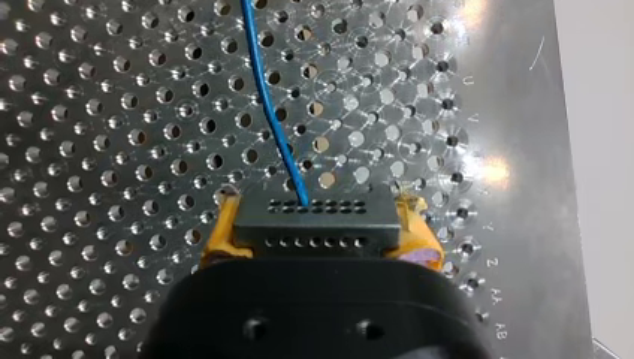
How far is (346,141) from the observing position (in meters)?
0.250

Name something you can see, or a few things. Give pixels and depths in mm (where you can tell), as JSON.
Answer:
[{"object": "blue cable", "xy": [269, 112]}, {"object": "table", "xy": [96, 150], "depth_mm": 255}, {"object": "connector", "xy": [313, 214], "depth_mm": 115}]

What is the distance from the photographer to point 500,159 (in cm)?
24.7

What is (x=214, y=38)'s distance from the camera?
0.812 feet

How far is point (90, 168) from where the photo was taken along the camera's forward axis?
25.6 centimetres

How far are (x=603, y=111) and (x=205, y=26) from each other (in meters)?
0.225

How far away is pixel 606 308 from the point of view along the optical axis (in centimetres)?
26.7

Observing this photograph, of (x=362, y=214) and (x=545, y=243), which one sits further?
(x=545, y=243)

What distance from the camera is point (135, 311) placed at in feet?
0.861

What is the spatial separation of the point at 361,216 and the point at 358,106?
0.475ft

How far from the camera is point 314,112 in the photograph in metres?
0.251

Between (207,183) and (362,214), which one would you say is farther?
(207,183)

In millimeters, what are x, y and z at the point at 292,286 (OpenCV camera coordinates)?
(-4, 18, 80)

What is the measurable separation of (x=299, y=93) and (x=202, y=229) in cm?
9.5

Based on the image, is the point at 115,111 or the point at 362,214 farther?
the point at 115,111

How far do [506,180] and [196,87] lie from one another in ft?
0.588

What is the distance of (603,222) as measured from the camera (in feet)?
0.841

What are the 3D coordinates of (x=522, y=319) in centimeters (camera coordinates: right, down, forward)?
(11.6, 7.6, 25.3)
